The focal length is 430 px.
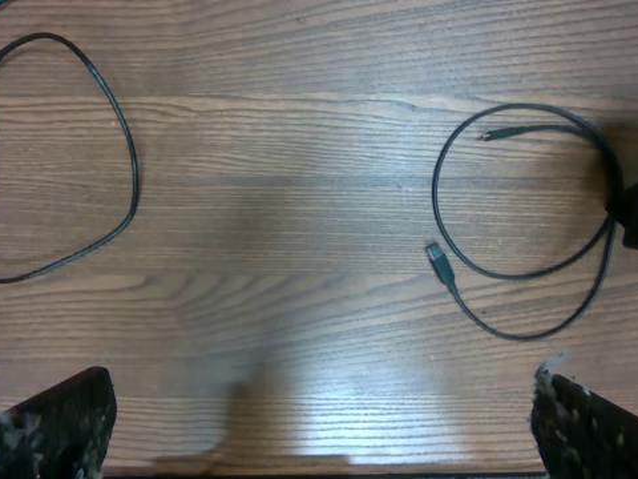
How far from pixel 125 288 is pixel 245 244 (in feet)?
0.395

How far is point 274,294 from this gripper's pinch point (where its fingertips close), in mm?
315

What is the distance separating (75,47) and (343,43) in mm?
221

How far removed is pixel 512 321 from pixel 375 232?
0.159 m

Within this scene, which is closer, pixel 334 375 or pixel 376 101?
pixel 376 101

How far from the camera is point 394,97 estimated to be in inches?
15.06

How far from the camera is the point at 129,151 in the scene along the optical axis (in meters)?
0.389

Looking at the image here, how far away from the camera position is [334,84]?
1.252ft

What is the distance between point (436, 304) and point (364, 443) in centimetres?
15.8

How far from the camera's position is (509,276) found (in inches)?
15.89

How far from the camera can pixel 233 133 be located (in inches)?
15.25

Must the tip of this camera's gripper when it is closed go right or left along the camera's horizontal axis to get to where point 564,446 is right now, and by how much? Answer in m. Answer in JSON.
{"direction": "right", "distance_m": 0.047}

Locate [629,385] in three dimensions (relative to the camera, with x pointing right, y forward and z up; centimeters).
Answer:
(30.9, 41.8, -14.5)

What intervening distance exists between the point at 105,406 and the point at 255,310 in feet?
1.039

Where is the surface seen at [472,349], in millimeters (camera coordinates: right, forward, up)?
(148, 413, -106)

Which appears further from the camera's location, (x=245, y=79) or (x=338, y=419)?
(x=338, y=419)

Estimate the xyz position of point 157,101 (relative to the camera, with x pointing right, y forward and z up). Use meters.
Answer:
(-0.143, 0.384, 0.122)

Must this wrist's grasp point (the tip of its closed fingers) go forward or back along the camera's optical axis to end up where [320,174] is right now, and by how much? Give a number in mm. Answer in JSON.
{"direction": "forward", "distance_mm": 296}

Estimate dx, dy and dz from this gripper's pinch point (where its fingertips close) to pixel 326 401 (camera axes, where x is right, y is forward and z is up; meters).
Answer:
(0.006, 0.325, -0.124)

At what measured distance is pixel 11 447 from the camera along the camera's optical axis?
0.218 ft

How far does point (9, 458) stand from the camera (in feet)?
0.217

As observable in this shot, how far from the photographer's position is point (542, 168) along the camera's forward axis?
390 millimetres

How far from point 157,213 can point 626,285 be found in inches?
17.63

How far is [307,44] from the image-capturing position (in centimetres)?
37.7
